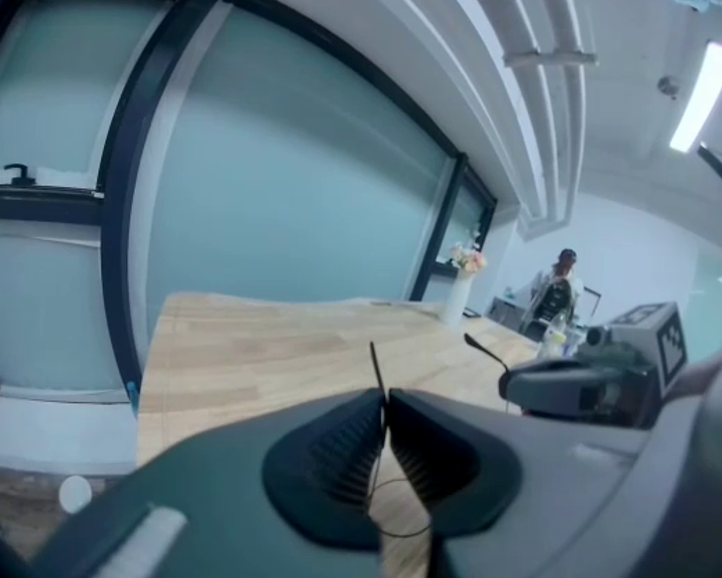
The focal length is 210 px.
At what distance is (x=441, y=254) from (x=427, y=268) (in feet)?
1.112

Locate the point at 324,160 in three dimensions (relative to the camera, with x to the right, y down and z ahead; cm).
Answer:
(-17.2, -58.5, 86.3)

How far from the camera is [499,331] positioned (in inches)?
37.33

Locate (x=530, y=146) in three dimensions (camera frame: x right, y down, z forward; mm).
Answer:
(1280, -1119, 1124)

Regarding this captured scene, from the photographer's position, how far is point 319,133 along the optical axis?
31.26 inches

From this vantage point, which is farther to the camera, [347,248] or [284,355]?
[347,248]

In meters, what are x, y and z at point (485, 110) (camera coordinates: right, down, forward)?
(0.726, -1.089, 0.895)

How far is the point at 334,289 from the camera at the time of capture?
1199 mm

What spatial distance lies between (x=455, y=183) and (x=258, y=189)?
134.7 centimetres

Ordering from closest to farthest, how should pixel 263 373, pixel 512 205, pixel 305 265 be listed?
pixel 263 373
pixel 305 265
pixel 512 205

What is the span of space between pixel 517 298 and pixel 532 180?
5.932ft

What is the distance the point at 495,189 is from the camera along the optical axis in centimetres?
171.5

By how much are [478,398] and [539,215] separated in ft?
10.676

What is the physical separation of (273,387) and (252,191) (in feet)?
2.496

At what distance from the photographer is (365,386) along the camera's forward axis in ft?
1.145

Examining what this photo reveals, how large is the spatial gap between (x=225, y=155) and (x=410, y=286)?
4.769ft

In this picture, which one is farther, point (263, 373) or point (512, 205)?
point (512, 205)

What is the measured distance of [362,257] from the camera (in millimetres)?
1230

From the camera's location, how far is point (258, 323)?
0.439 m

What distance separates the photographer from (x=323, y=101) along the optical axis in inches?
28.83

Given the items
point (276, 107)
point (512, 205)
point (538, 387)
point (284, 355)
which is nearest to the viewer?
point (538, 387)

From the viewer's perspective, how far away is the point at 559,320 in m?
0.719

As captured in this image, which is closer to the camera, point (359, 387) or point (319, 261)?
point (359, 387)
